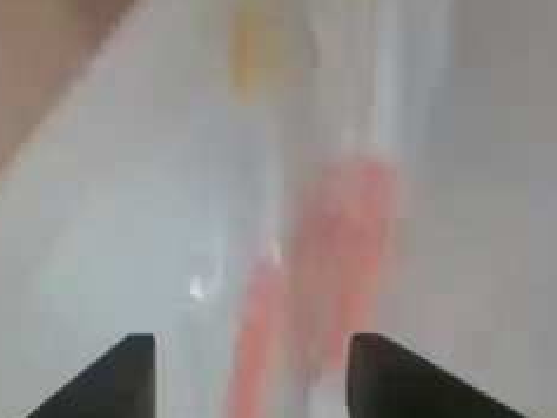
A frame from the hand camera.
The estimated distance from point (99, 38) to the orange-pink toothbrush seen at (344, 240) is 8.7 cm.
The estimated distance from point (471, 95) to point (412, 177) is 2.4 cm.
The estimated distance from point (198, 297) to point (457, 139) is 7.6 cm.
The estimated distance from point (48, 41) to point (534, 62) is 12.8 cm.
